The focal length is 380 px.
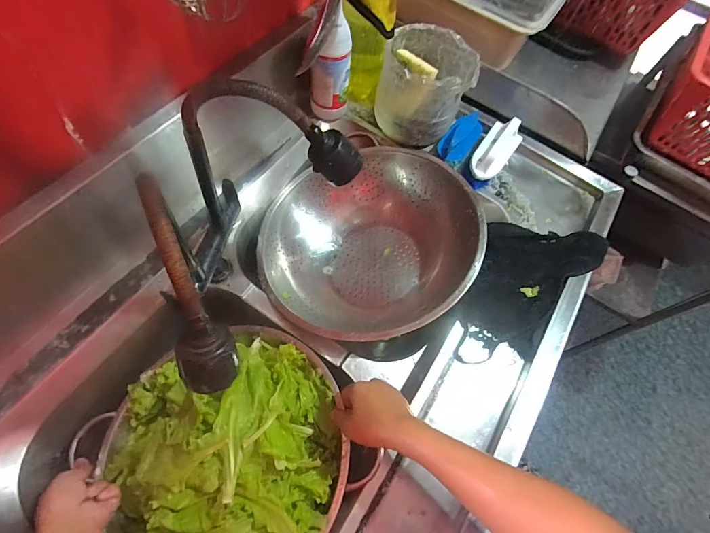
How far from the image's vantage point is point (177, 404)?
497 mm

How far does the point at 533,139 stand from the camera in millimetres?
728

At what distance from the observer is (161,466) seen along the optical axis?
1.465 feet

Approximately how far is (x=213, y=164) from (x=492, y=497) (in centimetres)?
56.8

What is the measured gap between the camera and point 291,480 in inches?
18.02

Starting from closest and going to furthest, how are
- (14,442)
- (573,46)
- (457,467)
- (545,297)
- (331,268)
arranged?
(457,467) → (14,442) → (545,297) → (331,268) → (573,46)

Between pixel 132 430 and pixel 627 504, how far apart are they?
4.939ft

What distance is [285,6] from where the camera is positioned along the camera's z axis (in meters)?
0.586

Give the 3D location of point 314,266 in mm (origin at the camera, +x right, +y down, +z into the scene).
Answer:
(-77, -1, 715)

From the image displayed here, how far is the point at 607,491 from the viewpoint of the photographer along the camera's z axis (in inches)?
49.53

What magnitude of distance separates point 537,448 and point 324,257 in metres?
1.095

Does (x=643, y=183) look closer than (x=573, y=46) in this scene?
Yes

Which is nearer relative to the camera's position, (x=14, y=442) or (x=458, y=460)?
(x=458, y=460)

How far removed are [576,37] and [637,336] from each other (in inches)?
48.14

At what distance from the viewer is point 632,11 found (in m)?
0.815

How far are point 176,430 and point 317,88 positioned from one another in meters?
0.584

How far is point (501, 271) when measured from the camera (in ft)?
2.043

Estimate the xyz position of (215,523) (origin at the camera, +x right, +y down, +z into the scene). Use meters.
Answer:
(-0.157, 0.287, 0.424)

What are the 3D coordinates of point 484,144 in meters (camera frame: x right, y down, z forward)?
(0.237, -0.223, 0.695)

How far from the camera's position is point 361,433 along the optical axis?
42.9 cm

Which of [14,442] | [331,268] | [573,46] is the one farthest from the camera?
[573,46]

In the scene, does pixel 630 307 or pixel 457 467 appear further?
pixel 630 307

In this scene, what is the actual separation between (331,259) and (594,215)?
492 mm
